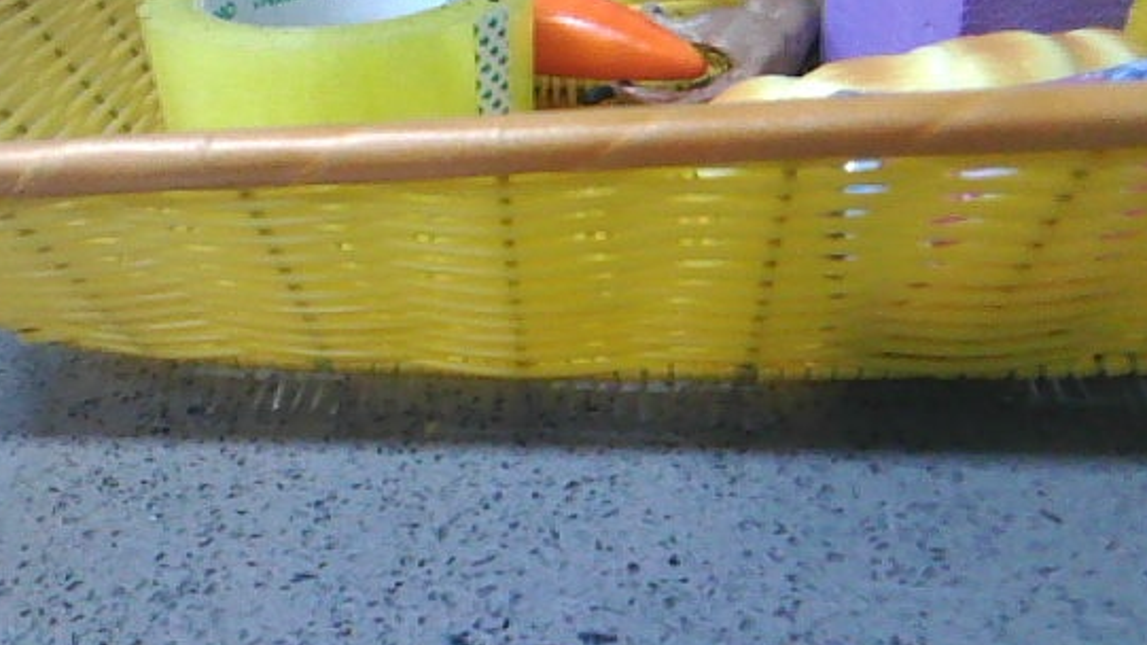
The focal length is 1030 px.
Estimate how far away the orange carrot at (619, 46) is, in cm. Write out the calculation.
True size: about 2.4 cm
Edges: (615, 82), (624, 4)
Apparent size = sqrt((624 - 615)^2 + (82 - 4)^2) = 79 px
Depth = focal length * true size / apparent size = 1030 * 2.4 / 79 = 31.3 cm
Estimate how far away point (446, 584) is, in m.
0.187
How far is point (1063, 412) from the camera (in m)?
0.213
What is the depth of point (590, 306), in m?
0.196
